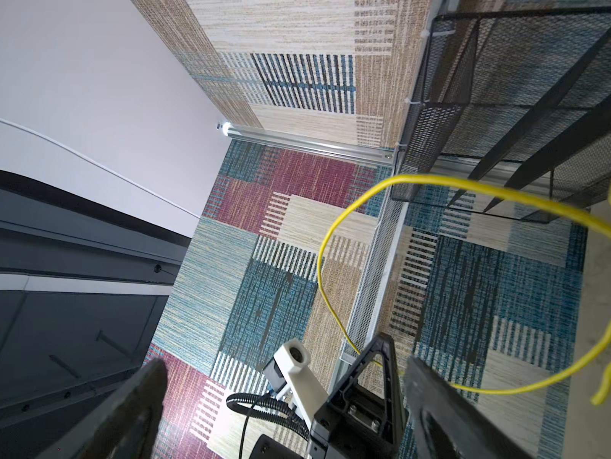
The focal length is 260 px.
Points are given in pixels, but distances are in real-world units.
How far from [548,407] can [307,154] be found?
2.549 feet

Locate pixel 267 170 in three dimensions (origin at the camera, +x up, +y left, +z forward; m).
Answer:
(0.177, 0.125, 0.822)

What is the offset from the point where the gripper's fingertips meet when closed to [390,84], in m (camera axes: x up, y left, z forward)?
(0.316, -0.172, 0.423)

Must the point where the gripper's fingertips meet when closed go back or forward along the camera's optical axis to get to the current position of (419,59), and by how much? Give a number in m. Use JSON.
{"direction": "forward", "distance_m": 0.306}

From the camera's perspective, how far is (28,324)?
1.883 meters

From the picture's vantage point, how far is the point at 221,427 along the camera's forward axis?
664 mm

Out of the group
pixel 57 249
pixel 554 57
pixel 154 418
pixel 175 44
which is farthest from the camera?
pixel 57 249

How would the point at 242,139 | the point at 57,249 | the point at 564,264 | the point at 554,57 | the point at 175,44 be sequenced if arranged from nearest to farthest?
the point at 554,57 → the point at 175,44 → the point at 564,264 → the point at 242,139 → the point at 57,249

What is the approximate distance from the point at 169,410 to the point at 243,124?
81.9 cm

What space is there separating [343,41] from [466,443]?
0.526 m

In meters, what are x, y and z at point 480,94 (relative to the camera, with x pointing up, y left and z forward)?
(0.229, -0.314, 0.489)

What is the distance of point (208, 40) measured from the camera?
0.520 m

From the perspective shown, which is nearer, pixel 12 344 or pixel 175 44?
pixel 175 44

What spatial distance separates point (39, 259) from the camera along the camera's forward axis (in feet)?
5.509

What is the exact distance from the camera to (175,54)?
58.7 centimetres

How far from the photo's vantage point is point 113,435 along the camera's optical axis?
2.49 inches

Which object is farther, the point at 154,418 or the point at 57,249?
the point at 57,249

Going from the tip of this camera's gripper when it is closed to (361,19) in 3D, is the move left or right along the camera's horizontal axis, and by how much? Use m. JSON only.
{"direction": "right", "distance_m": 0.095}

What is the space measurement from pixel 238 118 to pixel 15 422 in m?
2.879

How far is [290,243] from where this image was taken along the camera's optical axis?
75.1cm

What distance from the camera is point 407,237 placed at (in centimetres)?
69.8

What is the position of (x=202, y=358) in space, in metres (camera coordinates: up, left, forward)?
(-0.343, 0.295, 0.716)

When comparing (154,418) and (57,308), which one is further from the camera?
(57,308)

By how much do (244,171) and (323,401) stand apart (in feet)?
2.287

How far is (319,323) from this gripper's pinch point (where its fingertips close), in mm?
619

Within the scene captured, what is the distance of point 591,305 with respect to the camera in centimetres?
51.0

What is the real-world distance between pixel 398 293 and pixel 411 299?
3.3cm
